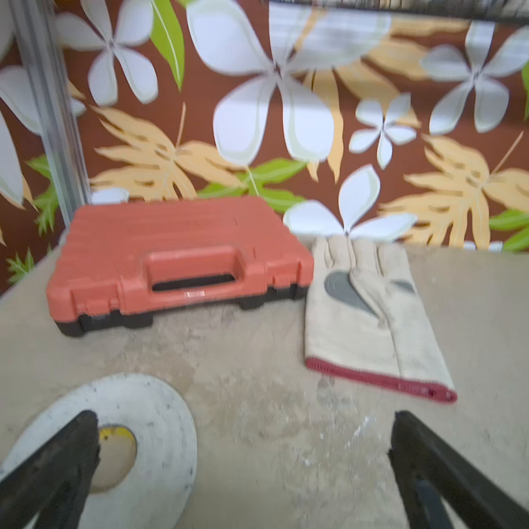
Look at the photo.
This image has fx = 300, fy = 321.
[request] Give me the fingertip distance to the white tape roll seen at <143, 426>. No need to be exact.
[reply] 15 cm
